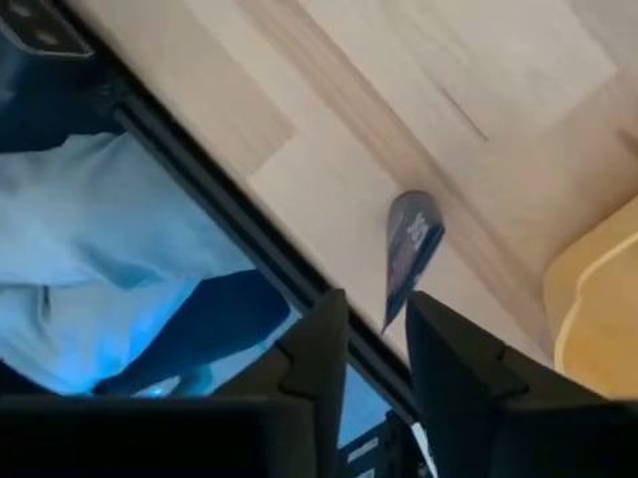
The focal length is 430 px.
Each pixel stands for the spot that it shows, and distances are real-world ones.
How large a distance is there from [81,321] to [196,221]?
26.3 centimetres

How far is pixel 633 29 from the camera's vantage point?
0.636 feet

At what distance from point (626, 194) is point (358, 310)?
0.527ft

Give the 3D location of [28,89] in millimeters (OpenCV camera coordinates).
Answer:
(-148, -76, 225)

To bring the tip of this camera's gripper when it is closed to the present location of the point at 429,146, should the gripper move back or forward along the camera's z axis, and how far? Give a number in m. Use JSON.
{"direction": "forward", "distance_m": 0.122}

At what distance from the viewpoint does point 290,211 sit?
0.260 m

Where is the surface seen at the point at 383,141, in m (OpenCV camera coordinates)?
(0.036, -0.054, 0.235)

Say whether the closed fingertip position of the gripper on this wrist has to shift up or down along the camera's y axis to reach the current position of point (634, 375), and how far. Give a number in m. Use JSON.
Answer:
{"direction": "down", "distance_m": 0.060}

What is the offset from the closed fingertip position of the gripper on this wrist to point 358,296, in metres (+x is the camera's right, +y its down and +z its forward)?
(0.009, 0.018, 0.158)

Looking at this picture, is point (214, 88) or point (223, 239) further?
point (223, 239)

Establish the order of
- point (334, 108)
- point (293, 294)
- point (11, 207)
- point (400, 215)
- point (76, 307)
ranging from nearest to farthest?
point (400, 215)
point (334, 108)
point (293, 294)
point (11, 207)
point (76, 307)

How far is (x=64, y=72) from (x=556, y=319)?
0.271 m

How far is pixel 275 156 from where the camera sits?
25.2 cm

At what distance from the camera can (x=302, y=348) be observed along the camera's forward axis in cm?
7.3

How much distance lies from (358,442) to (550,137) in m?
0.403

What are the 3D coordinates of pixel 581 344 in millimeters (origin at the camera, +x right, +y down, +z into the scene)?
(151, 61, 239)

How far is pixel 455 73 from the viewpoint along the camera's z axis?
217 mm

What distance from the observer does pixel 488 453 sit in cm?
6.5

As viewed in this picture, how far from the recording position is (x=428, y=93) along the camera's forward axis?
223 mm

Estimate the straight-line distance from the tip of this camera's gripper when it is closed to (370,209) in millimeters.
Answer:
145

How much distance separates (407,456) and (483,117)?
0.328 meters

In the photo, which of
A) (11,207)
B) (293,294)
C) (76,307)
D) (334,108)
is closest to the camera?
(334,108)

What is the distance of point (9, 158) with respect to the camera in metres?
0.400

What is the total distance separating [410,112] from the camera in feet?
0.747

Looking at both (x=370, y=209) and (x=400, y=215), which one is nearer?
(x=400, y=215)

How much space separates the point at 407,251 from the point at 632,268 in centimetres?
14.5

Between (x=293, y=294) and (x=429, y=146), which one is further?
(x=293, y=294)
